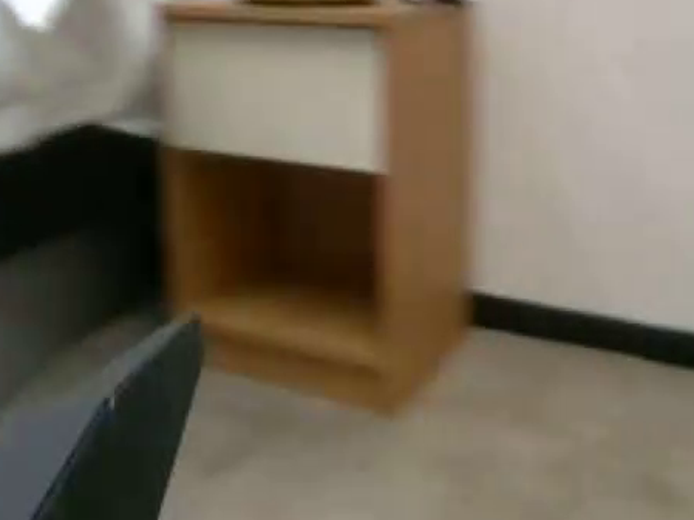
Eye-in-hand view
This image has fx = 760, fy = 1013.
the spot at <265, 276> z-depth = 141.7 cm
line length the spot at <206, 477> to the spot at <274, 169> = 54.0 cm
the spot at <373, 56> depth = 100.3 cm
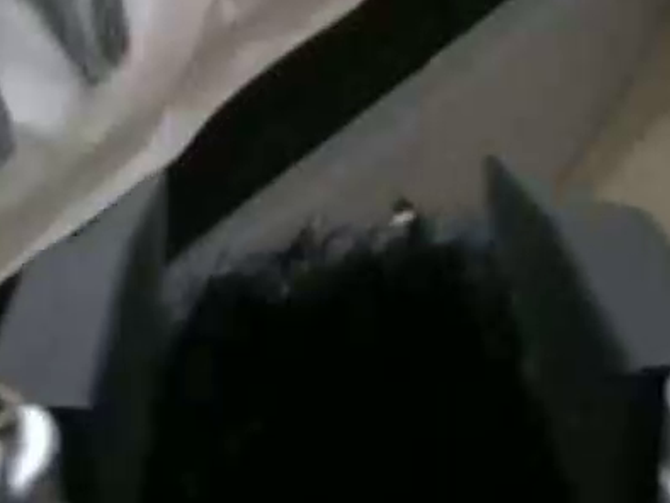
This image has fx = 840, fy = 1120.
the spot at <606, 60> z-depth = 99.9 cm
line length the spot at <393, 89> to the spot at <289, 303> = 57.0 cm
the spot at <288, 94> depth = 69.3 cm
